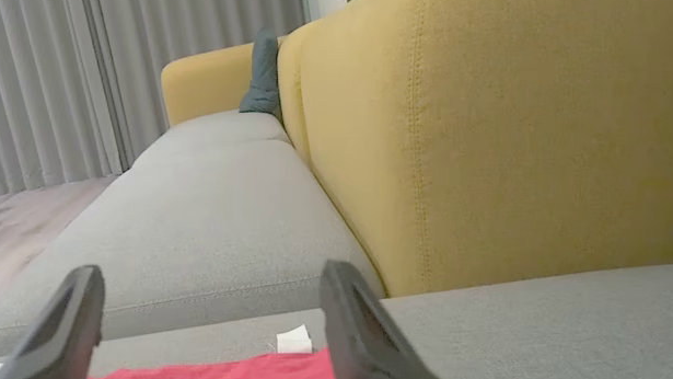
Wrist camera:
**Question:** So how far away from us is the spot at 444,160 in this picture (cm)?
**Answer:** 60.4 cm

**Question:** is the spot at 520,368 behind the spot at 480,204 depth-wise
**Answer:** No

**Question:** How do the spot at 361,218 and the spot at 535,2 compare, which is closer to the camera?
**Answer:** The spot at 535,2

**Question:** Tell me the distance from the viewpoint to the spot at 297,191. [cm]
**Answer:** 102.5 cm

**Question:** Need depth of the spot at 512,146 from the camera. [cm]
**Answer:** 60.0 cm

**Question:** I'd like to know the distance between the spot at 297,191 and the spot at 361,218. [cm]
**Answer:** 23.1 cm

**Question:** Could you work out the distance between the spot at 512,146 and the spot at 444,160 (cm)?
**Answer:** 6.5 cm

